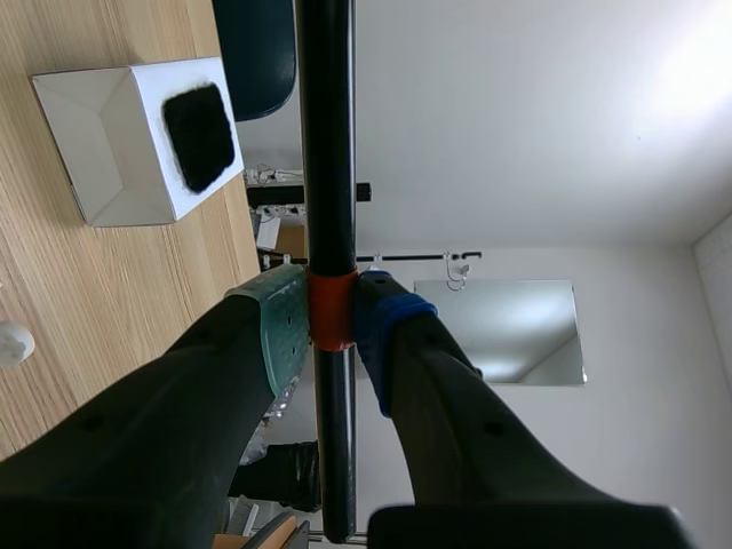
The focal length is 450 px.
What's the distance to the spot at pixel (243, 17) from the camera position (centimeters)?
64.9 centimeters

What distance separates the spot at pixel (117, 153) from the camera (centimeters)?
32.8 centimeters

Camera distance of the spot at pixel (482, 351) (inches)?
101.6 inches

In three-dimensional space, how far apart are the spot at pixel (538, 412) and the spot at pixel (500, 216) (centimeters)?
108.2 centimeters

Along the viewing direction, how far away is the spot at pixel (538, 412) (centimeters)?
241.9 centimeters

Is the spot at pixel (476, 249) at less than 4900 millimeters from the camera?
Yes

